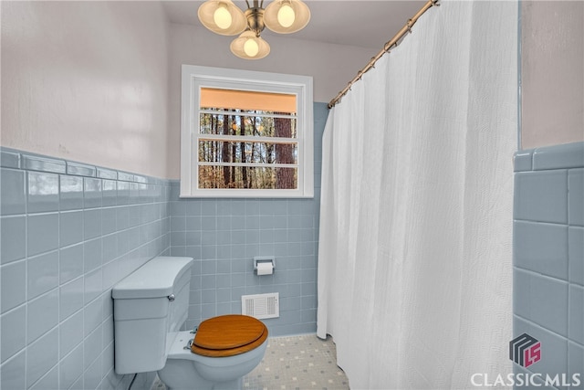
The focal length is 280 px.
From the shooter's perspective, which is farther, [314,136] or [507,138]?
[314,136]

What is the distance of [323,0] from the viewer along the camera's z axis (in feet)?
6.11

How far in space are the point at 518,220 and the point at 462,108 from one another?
433mm

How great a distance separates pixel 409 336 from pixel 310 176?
1471 mm

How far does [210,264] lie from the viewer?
2.14m

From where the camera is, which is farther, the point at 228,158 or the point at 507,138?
the point at 228,158

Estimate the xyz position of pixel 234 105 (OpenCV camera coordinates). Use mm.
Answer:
(-475, -745, 2305)

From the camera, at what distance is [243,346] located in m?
1.33

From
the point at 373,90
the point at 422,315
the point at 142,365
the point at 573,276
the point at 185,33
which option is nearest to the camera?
the point at 573,276

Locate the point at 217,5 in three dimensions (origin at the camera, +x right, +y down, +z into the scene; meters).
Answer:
(-0.30, -0.77, 1.13)

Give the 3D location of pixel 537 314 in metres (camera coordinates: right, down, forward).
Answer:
(0.50, 0.24, 0.56)

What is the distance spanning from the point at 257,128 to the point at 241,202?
647 mm

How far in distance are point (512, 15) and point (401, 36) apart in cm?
55

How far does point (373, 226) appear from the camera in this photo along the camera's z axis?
4.65 feet

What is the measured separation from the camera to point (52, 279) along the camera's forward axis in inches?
29.9

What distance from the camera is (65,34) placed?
0.85m

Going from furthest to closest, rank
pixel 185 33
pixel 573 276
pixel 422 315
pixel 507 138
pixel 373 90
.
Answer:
pixel 185 33 > pixel 373 90 > pixel 422 315 > pixel 507 138 > pixel 573 276

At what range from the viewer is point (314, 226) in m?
2.33

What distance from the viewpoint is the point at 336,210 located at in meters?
2.04

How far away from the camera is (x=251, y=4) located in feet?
6.17

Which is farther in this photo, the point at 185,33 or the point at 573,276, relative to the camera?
the point at 185,33

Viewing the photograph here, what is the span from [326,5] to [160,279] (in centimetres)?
199

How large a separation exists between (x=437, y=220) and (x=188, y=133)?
6.08ft
